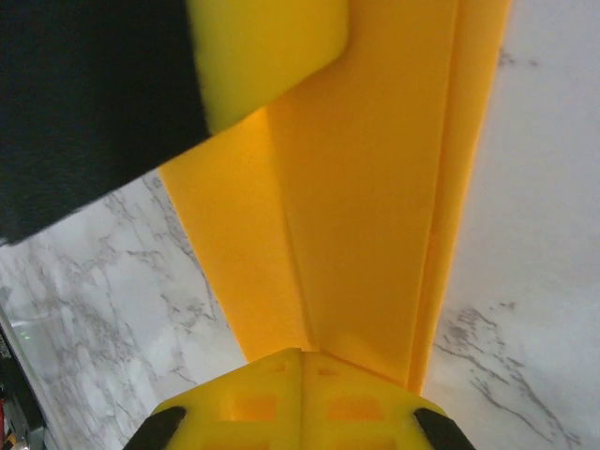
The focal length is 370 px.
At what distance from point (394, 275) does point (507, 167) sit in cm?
3.1

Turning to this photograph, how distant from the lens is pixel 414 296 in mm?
77

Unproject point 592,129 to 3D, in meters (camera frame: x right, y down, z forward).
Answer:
(0.043, -0.015, 0.054)

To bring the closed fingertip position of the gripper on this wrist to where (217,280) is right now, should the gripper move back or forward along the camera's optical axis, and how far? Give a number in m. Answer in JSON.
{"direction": "forward", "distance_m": 0.025}

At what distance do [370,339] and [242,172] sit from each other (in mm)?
55

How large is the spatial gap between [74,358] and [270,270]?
0.625 ft

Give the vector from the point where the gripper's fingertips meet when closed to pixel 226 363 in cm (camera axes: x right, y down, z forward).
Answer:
(-2.5, 0.9, 3.0)

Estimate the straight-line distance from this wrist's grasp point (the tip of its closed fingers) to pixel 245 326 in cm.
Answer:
2.6

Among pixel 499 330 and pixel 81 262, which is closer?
pixel 499 330

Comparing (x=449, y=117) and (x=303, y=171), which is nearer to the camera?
(x=449, y=117)

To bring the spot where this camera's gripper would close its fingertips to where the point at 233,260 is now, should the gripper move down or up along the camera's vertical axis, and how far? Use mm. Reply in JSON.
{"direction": "up", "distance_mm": 26}

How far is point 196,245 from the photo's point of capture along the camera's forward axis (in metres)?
0.123

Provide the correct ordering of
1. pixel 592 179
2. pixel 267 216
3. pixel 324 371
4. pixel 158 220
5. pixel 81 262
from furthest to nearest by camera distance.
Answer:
pixel 81 262 → pixel 158 220 → pixel 267 216 → pixel 324 371 → pixel 592 179

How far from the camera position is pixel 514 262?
2.50 inches

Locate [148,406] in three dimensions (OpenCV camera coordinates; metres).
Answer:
(-0.069, 0.082, 0.167)

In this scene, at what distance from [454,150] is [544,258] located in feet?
0.078

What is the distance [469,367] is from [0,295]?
402mm

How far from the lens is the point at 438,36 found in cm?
6.6

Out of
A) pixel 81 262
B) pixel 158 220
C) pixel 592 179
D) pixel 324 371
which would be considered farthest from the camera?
pixel 81 262

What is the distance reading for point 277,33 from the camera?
0.054 meters

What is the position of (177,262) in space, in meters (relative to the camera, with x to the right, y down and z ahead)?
(-0.044, 0.013, 0.133)

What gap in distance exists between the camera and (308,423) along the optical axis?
5.9cm

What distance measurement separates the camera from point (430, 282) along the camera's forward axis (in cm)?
7.5

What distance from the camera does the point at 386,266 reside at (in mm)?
80

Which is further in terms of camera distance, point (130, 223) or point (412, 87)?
point (130, 223)

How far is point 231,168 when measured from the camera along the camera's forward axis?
0.343 ft
